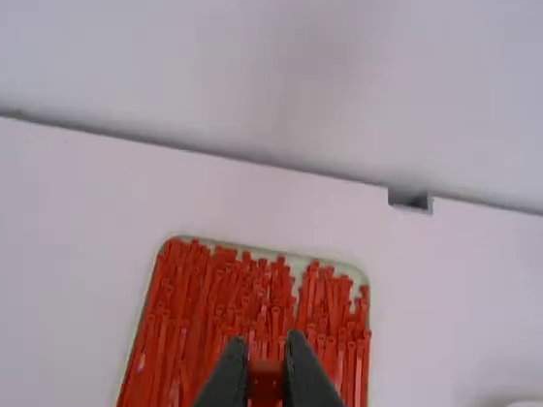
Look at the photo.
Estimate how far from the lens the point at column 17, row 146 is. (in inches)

The camera is 19.6 inches from the point at column 17, row 146.

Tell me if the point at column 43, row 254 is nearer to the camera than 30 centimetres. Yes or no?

No

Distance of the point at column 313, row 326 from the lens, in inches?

Estimated at 16.9 inches.

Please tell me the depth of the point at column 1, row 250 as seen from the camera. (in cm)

I'd say 43.1 centimetres.

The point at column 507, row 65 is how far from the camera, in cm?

Around 37.8 centimetres.

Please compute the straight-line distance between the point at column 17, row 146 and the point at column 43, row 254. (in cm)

I get 16.4 centimetres.

